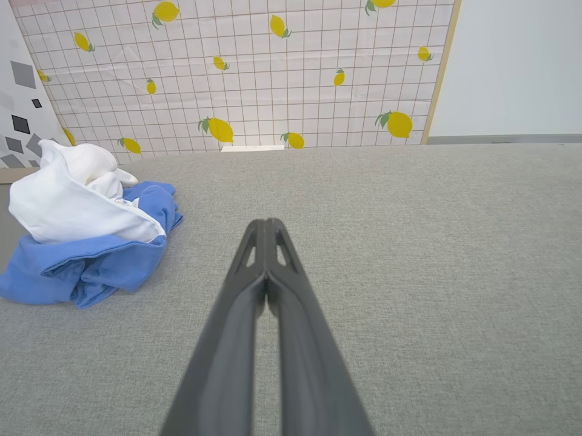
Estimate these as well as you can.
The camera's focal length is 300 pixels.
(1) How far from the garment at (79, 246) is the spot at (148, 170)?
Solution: 0.269 m.
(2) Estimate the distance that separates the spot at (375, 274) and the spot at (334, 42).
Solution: 0.781 m.
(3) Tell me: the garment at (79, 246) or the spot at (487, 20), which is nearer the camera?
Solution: The garment at (79, 246).
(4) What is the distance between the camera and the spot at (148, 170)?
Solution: 0.470 m.
